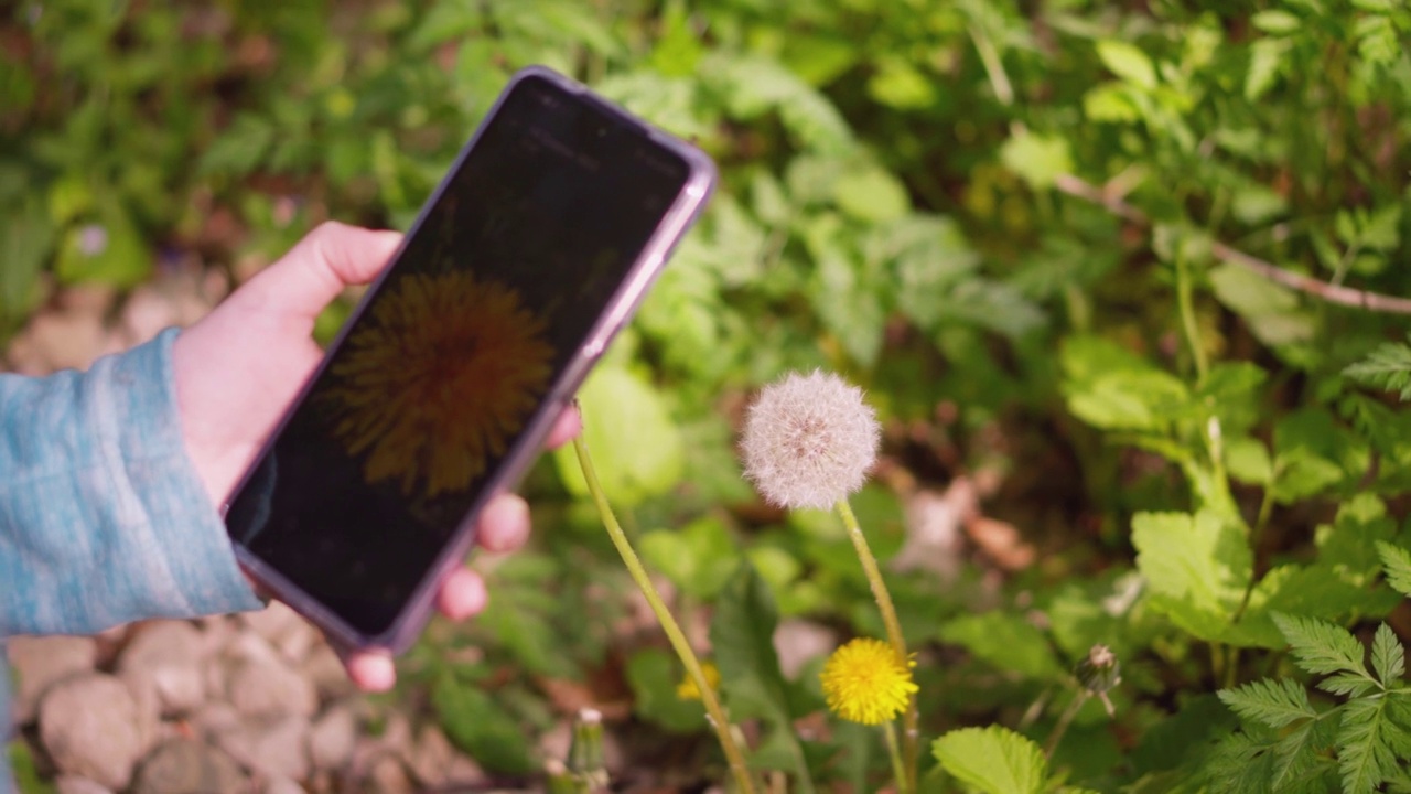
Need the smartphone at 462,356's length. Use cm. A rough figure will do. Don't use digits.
Seventeen centimetres.
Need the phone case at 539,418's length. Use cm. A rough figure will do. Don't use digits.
Sixteen centimetres.
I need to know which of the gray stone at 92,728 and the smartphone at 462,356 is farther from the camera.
The gray stone.
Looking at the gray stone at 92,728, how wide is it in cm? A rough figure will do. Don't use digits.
Four centimetres.
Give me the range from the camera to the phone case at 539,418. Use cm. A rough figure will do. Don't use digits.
Thirty-four centimetres.
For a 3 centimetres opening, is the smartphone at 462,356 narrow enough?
Nope.
